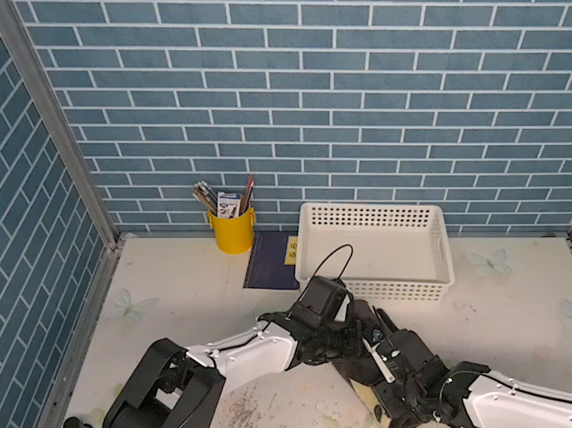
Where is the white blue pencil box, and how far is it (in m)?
(229, 204), 1.070 m
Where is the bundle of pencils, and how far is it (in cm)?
(201, 191), 107.4 cm
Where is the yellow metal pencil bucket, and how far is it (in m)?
(233, 235), 1.165 m
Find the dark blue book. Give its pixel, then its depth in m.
(269, 247), 1.197 m
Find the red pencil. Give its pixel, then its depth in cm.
(250, 183), 112.8 cm
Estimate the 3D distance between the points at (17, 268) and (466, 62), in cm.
91.4
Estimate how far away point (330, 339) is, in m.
0.808
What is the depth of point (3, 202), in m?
0.859
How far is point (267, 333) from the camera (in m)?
0.656
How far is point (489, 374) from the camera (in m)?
0.621
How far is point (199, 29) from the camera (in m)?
0.878
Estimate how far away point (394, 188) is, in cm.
115.7
